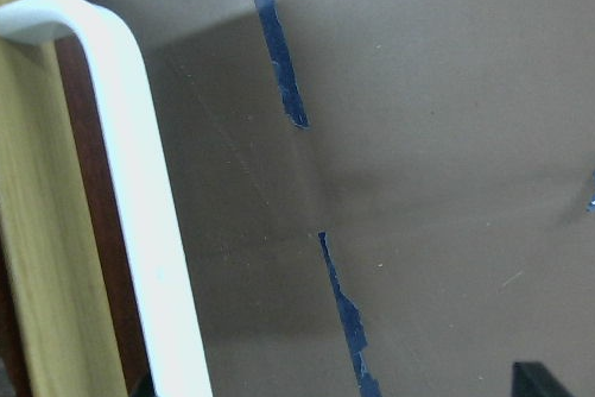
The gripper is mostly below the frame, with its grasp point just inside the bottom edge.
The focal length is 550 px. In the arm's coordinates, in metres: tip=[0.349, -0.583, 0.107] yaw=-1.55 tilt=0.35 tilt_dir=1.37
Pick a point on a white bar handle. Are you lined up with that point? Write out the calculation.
White bar handle: at (33, 19)
Where the gripper would land: (401, 297)
Error right in the image: about -0.074 m
Error up in the image: about 0.104 m
Image right, in the arm's axes = (cos(yaw), sin(yaw)) = (cos(-1.55), sin(-1.55)) = (0.021, -1.000)
Image up, in the arm's axes = (-sin(yaw), cos(yaw)) = (1.000, 0.021)
Move = error right * image right + error up * image up = -0.074 * (0.021, -1.000) + 0.104 * (1.000, 0.021) = (0.102, 0.076) m
New position = tip + move = (0.349, -0.583) + (0.102, 0.076) = (0.451, -0.507) m
Distance to move = sqrt(0.102^2 + 0.076^2) = 0.127 m
Lined up (within 0.02 m)? 0.127 >= 0.02, so no
